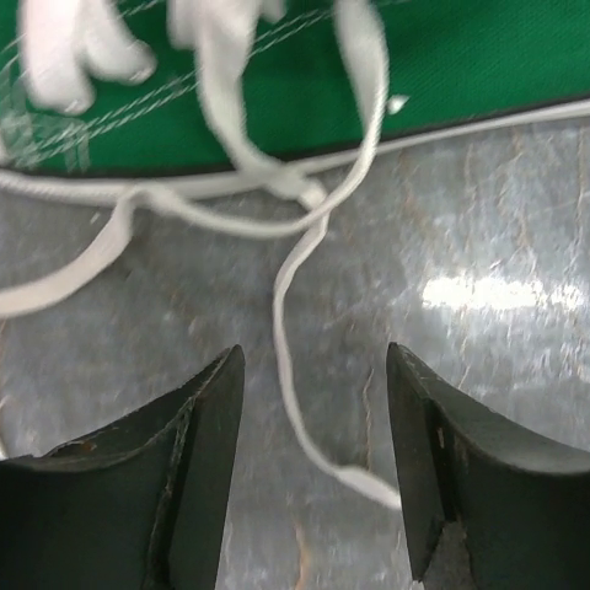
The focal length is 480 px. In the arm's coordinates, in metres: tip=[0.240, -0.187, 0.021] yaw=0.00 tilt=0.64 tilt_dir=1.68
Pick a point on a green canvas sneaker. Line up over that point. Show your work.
Green canvas sneaker: pixel (125, 105)
Where the gripper would land: (319, 341)
Offset right in the picture ≈ -0.042 m
Offset up in the picture ≈ 0.071 m
Picture right, in the arm's axes = (cos(yaw), sin(yaw)) = (cos(0.00), sin(0.00)) = (1.000, 0.000)
Picture up, in the arm's axes = (-sin(yaw), cos(yaw)) = (0.000, 1.000)
Move = offset right × picture right + offset up × picture up = -0.042 × (1.000, 0.000) + 0.071 × (0.000, 1.000) = (-0.042, 0.071) m
Goal = tip + move = (0.240, -0.187) + (-0.042, 0.071) = (0.198, -0.116) m
Length of the move = √((-0.042)² + 0.071²) = 0.082 m
Lined up to begin with (within 0.02 m)? 0.082 ≥ 0.02, so no
